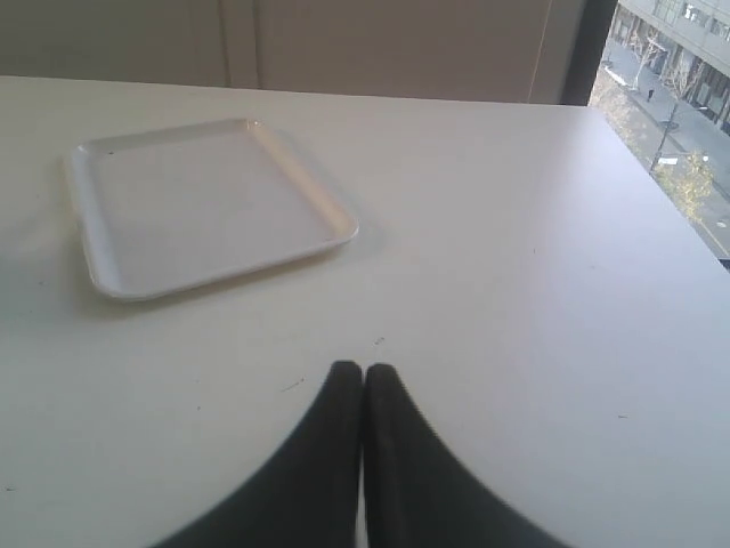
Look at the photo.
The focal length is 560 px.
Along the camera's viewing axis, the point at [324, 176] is 53.5 cm out.
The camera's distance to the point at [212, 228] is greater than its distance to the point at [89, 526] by 19.5 cm.
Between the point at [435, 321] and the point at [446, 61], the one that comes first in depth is the point at [435, 321].
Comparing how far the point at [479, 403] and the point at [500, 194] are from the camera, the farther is the point at [500, 194].
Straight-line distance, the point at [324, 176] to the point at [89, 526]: 35.0 cm.
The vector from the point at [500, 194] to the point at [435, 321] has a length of 18.8 cm.
